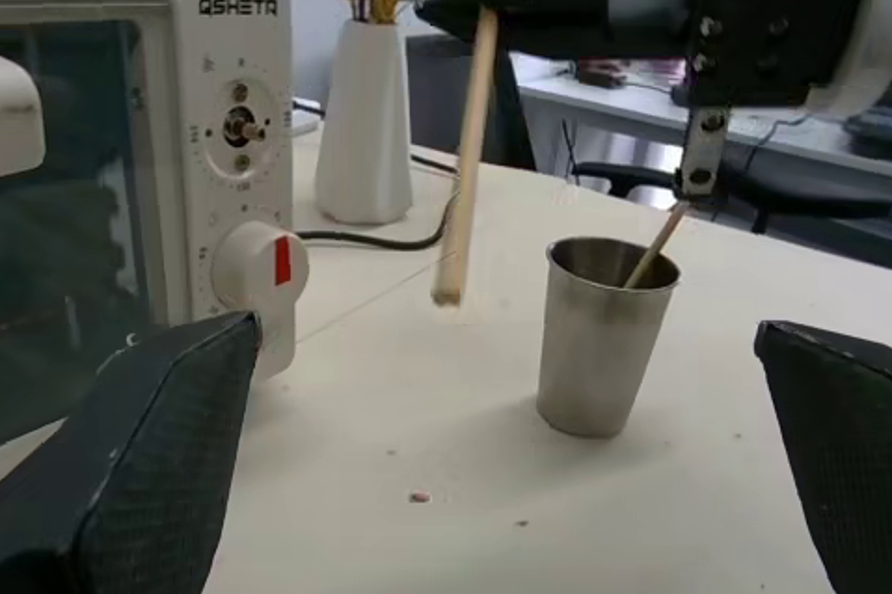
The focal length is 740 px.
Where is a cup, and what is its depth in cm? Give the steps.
Location: (606, 336)
Endpoints: (600, 439), (614, 238)
Size in pixels = sqrt((614 - 600)**2 + (439 - 238)**2) = 201 px
True size ~ 10.0 cm
Distance from the camera = focal length * true size / size in pixels = 740 * 10.0 / 201 = 36.8 cm
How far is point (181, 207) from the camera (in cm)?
27.4
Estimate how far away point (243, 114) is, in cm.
27.5
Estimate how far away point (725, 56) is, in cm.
18.0
